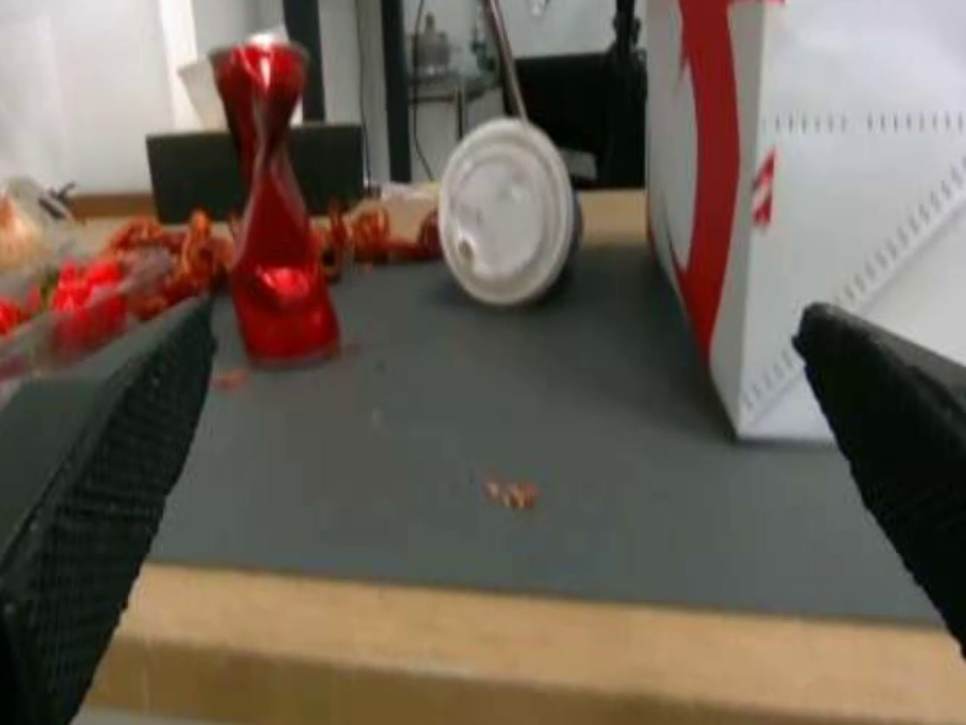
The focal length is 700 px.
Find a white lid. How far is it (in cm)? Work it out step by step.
Pixel: (508, 192)
Endpoints: (440, 211), (573, 211)
Span in pixels = 573 - 440 = 133 px
Physical span ≈ 8.8 cm
Depth = focal length × physical span / span in pixels = 700 × 8.8 / 133 = 46.3 cm
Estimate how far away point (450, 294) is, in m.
0.494
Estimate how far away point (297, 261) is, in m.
0.386
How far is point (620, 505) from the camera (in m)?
0.254
